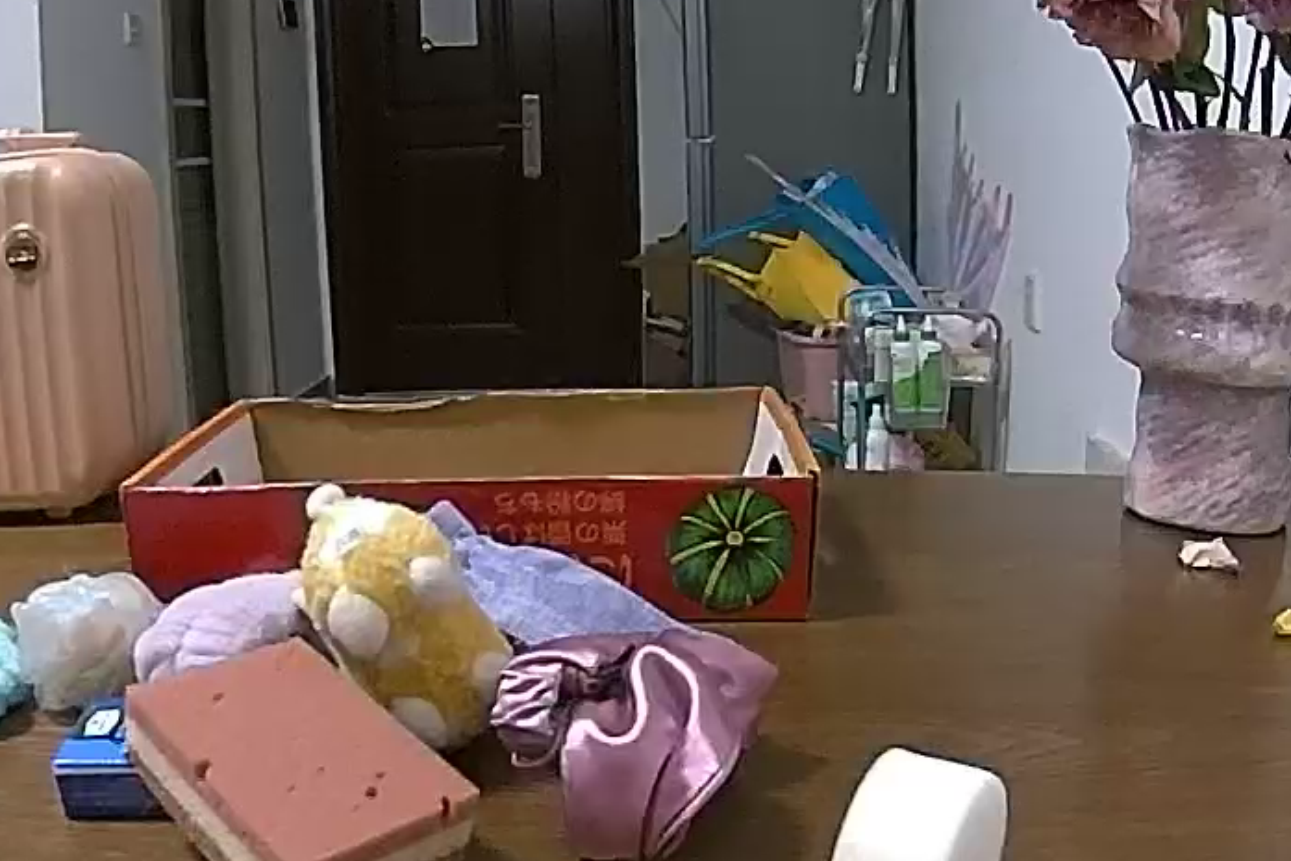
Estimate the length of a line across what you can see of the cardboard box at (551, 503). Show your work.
True size ≈ 32.7 cm
Edge pixels: (121, 503), (815, 503)
Size in pixels = 815 - 121 = 694 px
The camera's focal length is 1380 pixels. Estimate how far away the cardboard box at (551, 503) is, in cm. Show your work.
Depth = focal length · true size / size in pixels = 1380 · 32.7 / 694 = 65.0 cm
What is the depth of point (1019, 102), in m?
2.047
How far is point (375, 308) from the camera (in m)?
5.243
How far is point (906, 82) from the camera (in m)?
3.074
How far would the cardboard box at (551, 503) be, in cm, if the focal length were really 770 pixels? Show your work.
Depth = focal length · true size / size in pixels = 770 · 32.7 / 694 = 36.3 cm
